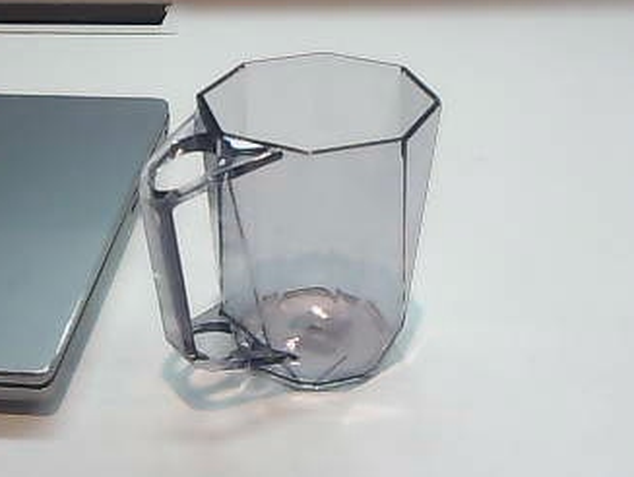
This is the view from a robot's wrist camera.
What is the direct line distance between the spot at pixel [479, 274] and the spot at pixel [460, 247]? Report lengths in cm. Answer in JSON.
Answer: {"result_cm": 2.2}
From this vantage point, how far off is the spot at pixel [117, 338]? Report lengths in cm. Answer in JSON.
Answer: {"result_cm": 34.7}
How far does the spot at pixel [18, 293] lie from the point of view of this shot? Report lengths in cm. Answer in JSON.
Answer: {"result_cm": 33.7}
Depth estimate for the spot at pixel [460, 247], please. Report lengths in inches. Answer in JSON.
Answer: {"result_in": 16.0}
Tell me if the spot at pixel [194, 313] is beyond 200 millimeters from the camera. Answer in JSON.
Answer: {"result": true}
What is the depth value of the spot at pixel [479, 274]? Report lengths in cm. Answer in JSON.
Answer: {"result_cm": 38.7}
